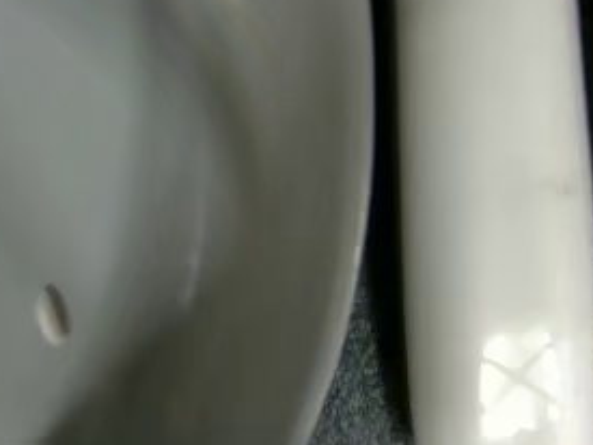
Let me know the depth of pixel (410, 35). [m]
0.072 m
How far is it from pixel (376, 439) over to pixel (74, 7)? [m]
0.066 m
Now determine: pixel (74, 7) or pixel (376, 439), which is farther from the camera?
pixel (376, 439)
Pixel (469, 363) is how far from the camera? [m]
0.084 m
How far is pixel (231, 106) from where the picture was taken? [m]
0.075 m
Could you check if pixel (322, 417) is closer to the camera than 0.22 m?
yes
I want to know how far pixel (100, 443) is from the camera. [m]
0.085 m
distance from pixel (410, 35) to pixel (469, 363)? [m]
0.037 m
